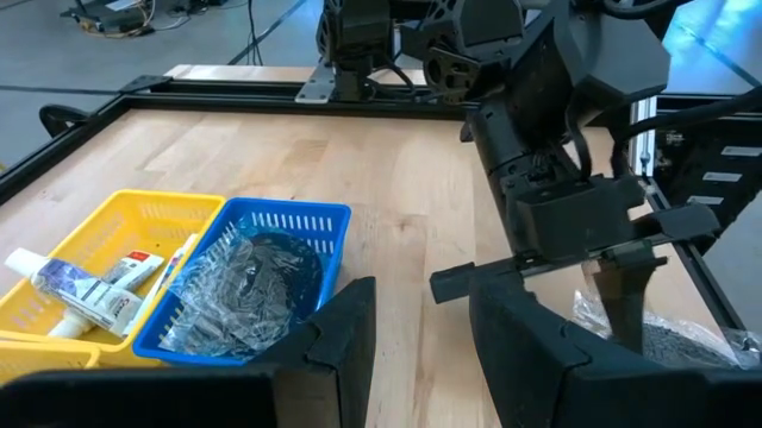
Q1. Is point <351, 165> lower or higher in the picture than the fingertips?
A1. Higher

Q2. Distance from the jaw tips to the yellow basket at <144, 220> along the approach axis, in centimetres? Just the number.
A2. 24.6

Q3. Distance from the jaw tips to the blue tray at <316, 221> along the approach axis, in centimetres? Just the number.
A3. 21.6

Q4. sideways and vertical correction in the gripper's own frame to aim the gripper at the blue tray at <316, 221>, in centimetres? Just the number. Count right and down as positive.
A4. (-7.0, 6.2)

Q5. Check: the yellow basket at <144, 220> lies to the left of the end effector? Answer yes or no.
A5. Yes

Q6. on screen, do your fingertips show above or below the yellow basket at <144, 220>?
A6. Below

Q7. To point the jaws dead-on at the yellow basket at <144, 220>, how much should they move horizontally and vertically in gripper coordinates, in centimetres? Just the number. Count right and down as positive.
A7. (-24.1, 7.2)

